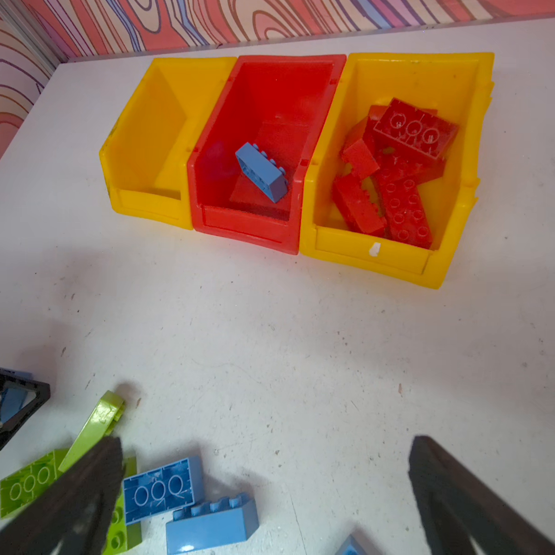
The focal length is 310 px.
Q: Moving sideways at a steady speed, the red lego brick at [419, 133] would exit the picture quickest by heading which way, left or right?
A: right
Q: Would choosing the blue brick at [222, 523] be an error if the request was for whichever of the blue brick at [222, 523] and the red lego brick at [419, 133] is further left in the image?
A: no
